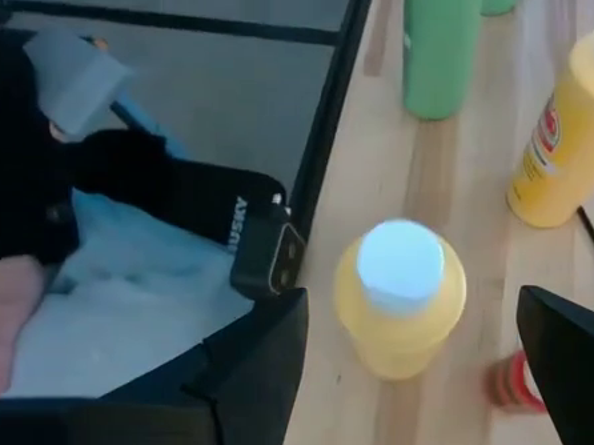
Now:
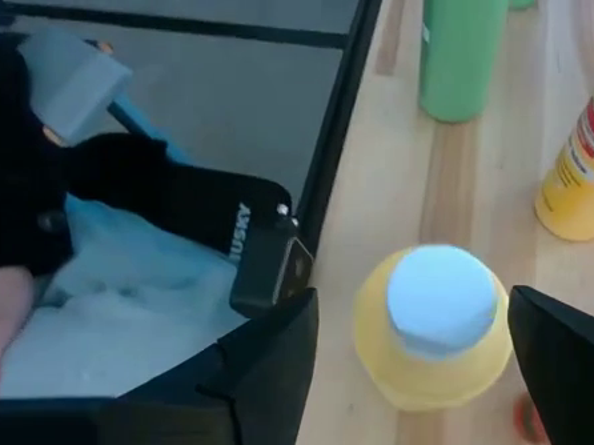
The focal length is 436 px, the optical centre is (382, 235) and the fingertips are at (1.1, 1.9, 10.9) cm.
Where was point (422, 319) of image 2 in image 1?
[387, 280]
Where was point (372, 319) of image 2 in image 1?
[350, 285]
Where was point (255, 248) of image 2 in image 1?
[250, 234]
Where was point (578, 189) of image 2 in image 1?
[541, 181]
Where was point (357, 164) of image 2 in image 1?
[345, 158]
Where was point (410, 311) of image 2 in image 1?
[378, 274]
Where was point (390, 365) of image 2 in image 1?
[365, 323]
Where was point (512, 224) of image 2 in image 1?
[486, 212]
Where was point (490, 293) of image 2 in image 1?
[441, 260]
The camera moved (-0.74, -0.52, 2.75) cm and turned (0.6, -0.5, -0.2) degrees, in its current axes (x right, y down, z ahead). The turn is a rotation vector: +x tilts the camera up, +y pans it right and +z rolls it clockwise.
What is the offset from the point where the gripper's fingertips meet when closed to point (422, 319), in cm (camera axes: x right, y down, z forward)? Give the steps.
Same point in image 1: (387, 280)
Lens distortion: small
With the camera's turn undone = (387, 280) rotated by (-0.6, 0.5, 0.2) degrees = (391, 285)
Shift in y = 285 - 319 = -34 px
Pixels from centre = 285 - 235 = 50 px
Depth = (focal length * move down - pixels from centre * move ahead) / shift = (436 * (-0.52) - 50 * 2.75) / (-34) = (-226.72 - 137.5) / (-34) = -364.22 / (-34) = 10.7 cm
Right of the camera = (x - centre x) * depth / focal length = (422 - 382) * 10.7 / 436 = 1.0 cm
Down from the camera = (y - centre y) * depth / focal length = (319 - 235) * 10.7 / 436 = 2.1 cm
From the fingertips = (right, down, depth) - fingertips = (1.0, 2.1, 10.7) - (1.1, 1.9, 10.9) = (-0.1, 0.2, -0.2) cm
Would the fingertips close on that exact spot? yes
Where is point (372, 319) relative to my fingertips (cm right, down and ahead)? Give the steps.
Same point in image 1: (350, 285)
Lens distortion: small
With the camera's turn undone = (350, 285) rotated by (-0.6, 0.5, 0.2) degrees = (354, 289)
Shift in y = 289 - 319 = -30 px
Pixels from centre = 289 - 235 = 54 px
Depth = (focal length * move down - pixels from centre * move ahead) / shift = (436 * (-0.52) - 54 * 2.75) / (-30) = (-226.72 - 148.5) / (-30) = -375.22 / (-30) = 12.5 cm
Right of the camera = (x - centre x) * depth / focal length = (372 - 382) * 12.5 / 436 = -0.3 cm
Down from the camera = (y - centre y) * depth / focal length = (319 - 235) * 12.5 / 436 = 2.4 cm
From the fingertips = (right, down, depth) - fingertips = (-0.3, 2.4, 12.5) - (1.1, 1.9, 10.9) = (-1.4, 0.5, 1.6) cm
Would the fingertips close on that exact spot? maybe
